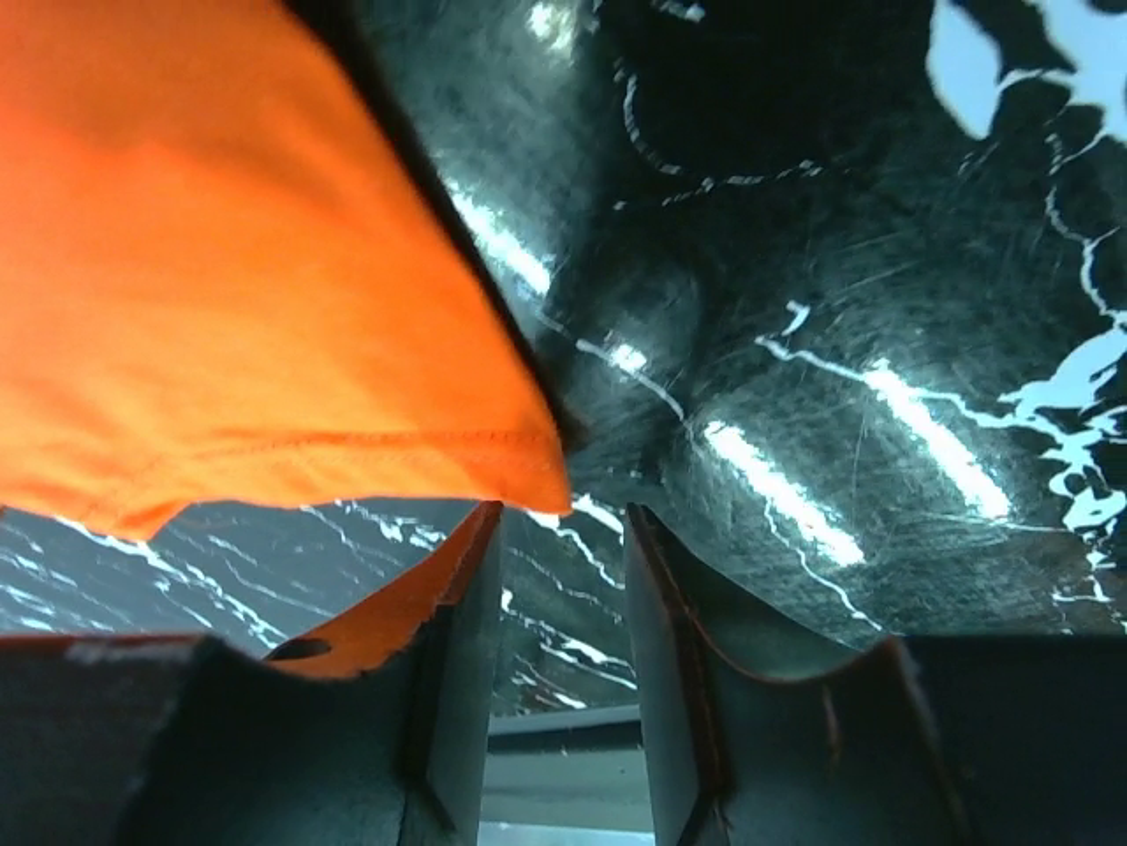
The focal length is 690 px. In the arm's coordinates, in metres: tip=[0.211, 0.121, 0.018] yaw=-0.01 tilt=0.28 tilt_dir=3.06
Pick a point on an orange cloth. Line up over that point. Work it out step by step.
Orange cloth: at (243, 316)
Going straight down, the gripper lands at: (572, 490)
Error right in the image ≈ -0.060 m
Error up in the image ≈ 0.044 m
Image right, in the arm's axes = (cos(yaw), sin(yaw)) = (cos(-0.01), sin(-0.01)) = (1.000, -0.010)
Image up, in the arm's axes = (-sin(yaw), cos(yaw)) = (0.010, 1.000)
Move = error right × image right + error up × image up = -0.060 × (1.000, -0.010) + 0.044 × (0.010, 1.000) = (-0.060, 0.045) m
Goal = tip + move = (0.211, 0.121) + (-0.060, 0.045) = (0.151, 0.166) m
Distance to move = √((-0.060)² + 0.045²) = 0.075 m
Lined up before the move (within 0.02 m)? 0.075 ≥ 0.02, so no
